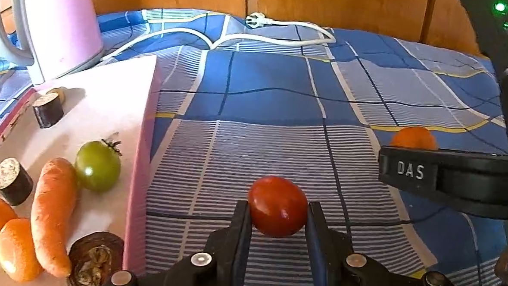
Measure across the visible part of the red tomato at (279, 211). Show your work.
True span ≈ 2.9 cm
Endpoints: (273, 176), (284, 237)
Span in the image = sqrt((284 - 273)^2 + (237 - 176)^2) = 62 px
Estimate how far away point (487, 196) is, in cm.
6.2
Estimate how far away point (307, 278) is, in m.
0.12
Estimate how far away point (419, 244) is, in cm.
13.2
